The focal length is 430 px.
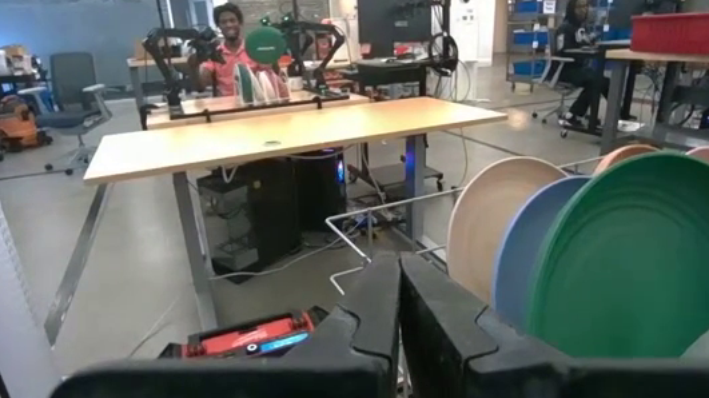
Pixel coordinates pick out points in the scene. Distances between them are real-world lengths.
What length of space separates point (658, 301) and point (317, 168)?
87.33 inches

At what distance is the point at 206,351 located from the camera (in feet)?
3.876

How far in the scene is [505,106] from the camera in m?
4.925

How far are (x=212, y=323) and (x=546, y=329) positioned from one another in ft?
6.008

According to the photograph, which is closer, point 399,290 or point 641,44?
point 399,290

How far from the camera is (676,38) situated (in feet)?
7.655

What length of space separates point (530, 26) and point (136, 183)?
4.482m

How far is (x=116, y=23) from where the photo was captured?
4.181m

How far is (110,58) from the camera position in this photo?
13.941ft

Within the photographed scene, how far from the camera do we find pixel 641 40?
2.535 m

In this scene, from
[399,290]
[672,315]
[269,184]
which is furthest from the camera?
[269,184]

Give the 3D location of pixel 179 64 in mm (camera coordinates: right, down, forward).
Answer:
(-1054, -810, 2600)

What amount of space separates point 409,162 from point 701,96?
88.18 inches

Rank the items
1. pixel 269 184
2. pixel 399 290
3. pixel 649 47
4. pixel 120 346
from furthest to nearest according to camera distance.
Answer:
pixel 649 47, pixel 269 184, pixel 120 346, pixel 399 290

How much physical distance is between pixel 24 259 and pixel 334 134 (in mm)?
2129

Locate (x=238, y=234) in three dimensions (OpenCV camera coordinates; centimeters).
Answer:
(-59.4, 18.0, 222.4)

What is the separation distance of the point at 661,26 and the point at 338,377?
310.5 cm

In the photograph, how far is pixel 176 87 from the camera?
247.5cm

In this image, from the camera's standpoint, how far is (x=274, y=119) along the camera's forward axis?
214.5 centimetres

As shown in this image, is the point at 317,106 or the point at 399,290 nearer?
the point at 399,290

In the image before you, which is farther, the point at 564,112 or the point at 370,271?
the point at 564,112

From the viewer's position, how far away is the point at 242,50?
263.3 cm

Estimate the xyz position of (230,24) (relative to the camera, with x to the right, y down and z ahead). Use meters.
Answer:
(-0.759, -1.066, 2.630)
